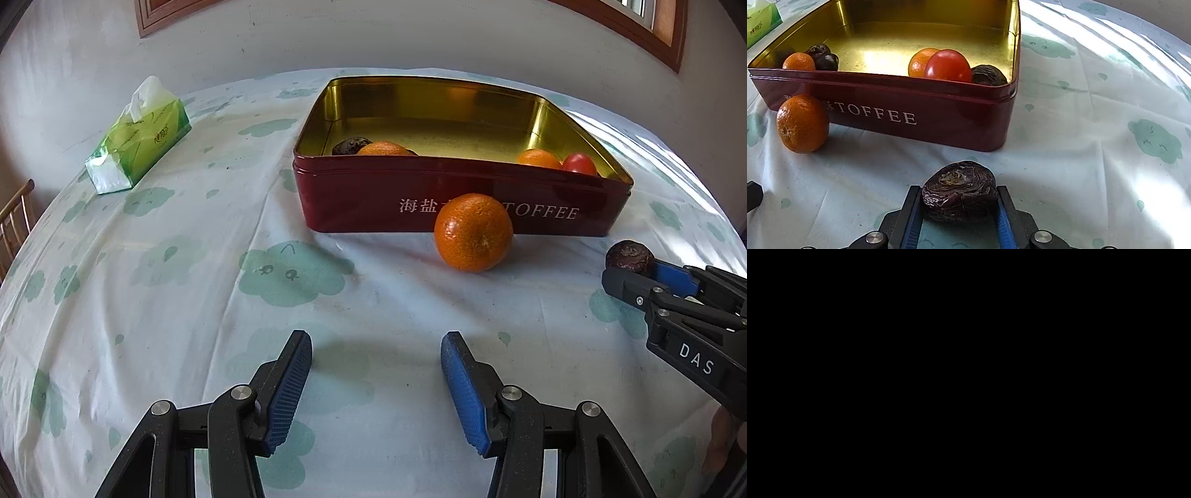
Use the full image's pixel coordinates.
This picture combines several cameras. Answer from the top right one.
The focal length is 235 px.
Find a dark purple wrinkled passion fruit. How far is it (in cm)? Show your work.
Position in the image: (959, 197)
Edge pixels: (922, 199), (996, 185)
Size in pixels = sqrt((996 - 922)^2 + (199 - 185)^2) = 75 px
Real size: about 3.5 cm
Depth = focal length * real size / size in pixels = 235 * 3.5 / 75 = 11.0 cm
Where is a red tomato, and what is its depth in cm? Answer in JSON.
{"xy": [947, 66], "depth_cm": 13.2}
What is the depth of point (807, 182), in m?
0.131
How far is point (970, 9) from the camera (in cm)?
24.4
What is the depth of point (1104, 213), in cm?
11.7
